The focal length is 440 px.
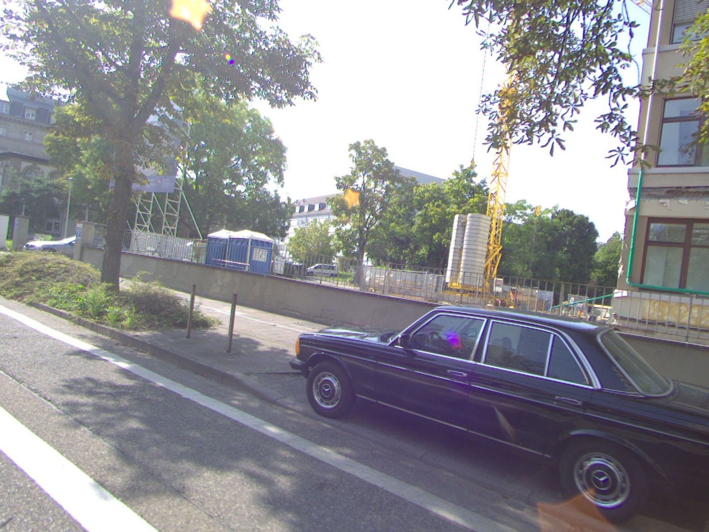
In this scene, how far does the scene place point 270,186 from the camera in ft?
124

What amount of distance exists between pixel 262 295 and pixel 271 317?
4.09ft

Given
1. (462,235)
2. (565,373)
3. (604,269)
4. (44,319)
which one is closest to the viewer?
(565,373)

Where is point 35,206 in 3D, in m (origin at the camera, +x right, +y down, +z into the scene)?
(-26.25, -4.69, 38.18)

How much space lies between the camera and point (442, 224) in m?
38.4

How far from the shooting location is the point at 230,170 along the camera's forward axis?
1285 inches

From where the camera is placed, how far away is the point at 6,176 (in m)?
45.5

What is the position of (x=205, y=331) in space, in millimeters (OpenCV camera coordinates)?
(-2877, 1229, 8671)

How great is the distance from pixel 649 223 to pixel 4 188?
45937 millimetres

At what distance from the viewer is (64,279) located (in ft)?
35.5

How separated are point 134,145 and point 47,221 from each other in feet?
143

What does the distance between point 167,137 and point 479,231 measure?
997 inches

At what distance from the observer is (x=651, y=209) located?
576 inches

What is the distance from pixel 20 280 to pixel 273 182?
2677 cm

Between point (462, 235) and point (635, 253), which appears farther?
point (462, 235)

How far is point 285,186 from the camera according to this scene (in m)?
37.1

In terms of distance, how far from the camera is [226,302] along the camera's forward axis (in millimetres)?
13736

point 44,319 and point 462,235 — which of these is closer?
point 44,319

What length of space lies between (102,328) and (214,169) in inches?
988

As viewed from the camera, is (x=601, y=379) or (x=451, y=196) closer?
(x=601, y=379)

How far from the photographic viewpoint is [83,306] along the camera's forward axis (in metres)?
8.79

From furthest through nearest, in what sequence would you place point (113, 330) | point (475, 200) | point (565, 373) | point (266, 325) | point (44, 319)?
point (475, 200)
point (266, 325)
point (44, 319)
point (113, 330)
point (565, 373)

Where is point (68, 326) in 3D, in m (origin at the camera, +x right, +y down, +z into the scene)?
(-5.17, 1.06, 8.28)
